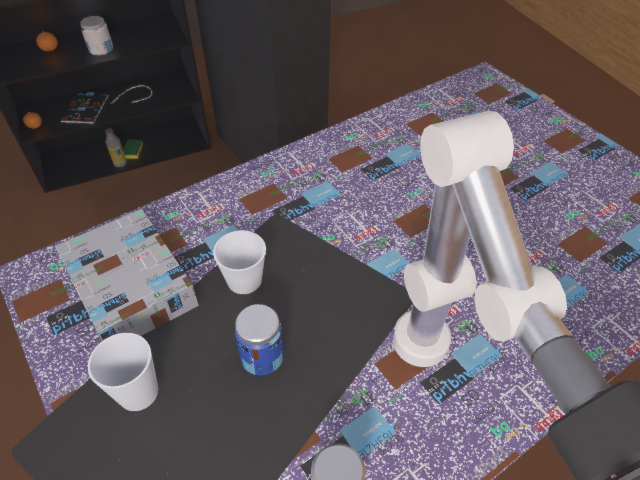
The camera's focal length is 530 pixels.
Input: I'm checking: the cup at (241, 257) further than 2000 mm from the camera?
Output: nope
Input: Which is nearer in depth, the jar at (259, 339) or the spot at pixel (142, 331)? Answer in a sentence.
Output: Checking the jar at (259, 339) against the spot at pixel (142, 331), the one with less depth is the jar at (259, 339).
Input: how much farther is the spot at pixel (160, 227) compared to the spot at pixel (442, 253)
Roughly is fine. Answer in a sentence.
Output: Along the depth axis, the spot at pixel (160, 227) lies beyond the spot at pixel (442, 253) by 370 mm.
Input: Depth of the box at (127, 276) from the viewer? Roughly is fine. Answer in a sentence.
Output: In camera coordinates, the box at (127, 276) has a depth of 896 mm.
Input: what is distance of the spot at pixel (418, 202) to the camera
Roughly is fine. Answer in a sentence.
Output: The spot at pixel (418, 202) appears at a camera distance of 1107 mm.
